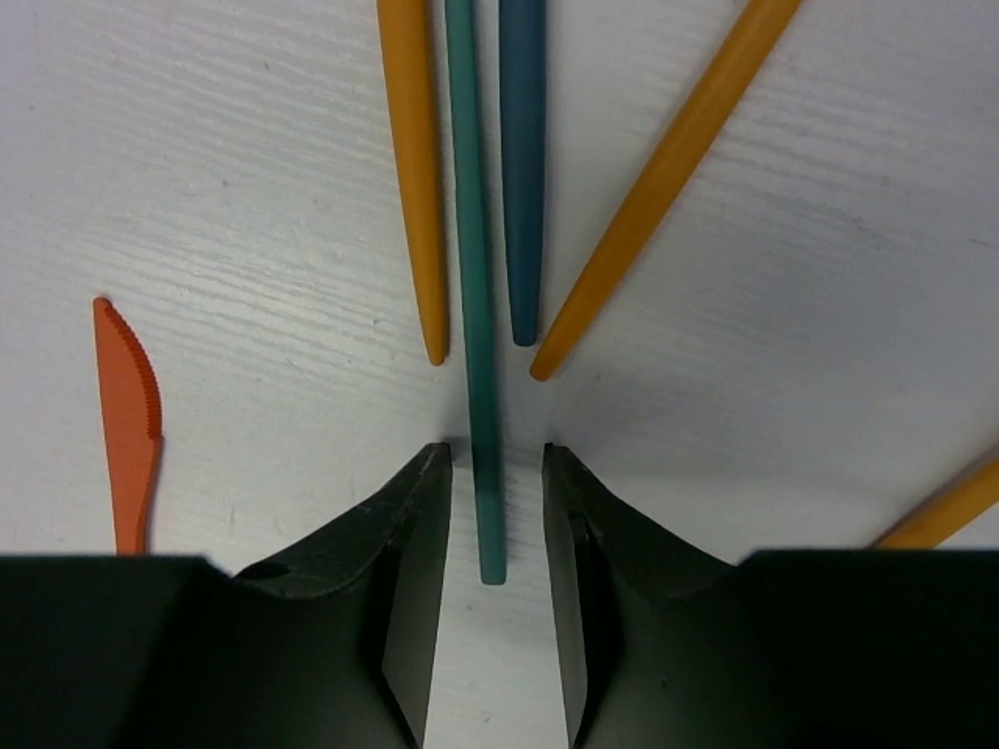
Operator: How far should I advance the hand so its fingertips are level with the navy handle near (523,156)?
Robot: 1 inch
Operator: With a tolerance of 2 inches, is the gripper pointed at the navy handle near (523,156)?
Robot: nope
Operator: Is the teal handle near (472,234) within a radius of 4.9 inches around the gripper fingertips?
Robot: yep
